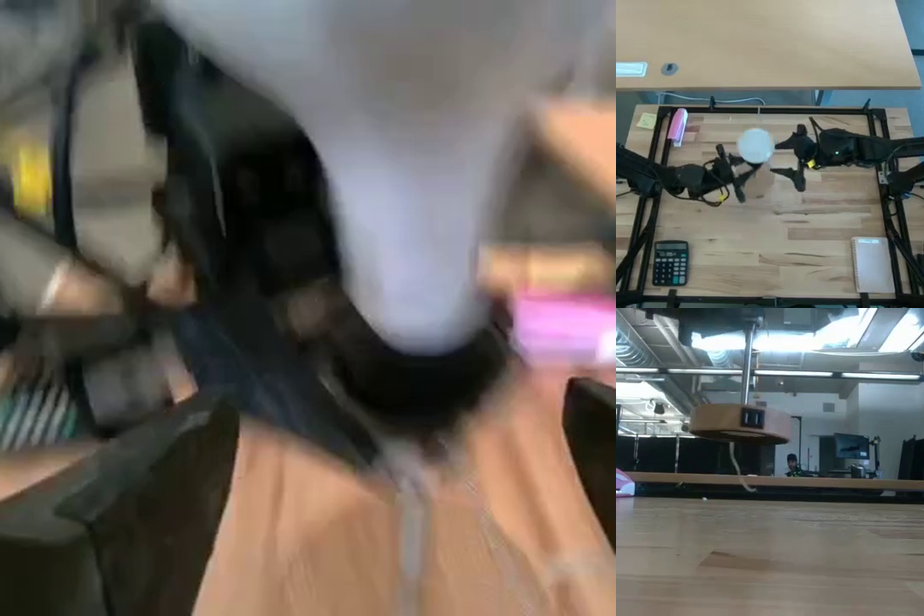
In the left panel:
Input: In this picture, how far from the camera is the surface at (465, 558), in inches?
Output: About 16 inches from the camera.
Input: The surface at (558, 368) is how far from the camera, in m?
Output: Around 0.54 meters.
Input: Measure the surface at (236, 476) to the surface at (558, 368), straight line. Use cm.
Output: Estimated: 33 centimeters.
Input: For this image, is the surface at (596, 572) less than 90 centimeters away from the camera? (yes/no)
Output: Yes.
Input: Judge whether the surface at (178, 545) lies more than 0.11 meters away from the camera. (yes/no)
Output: No.
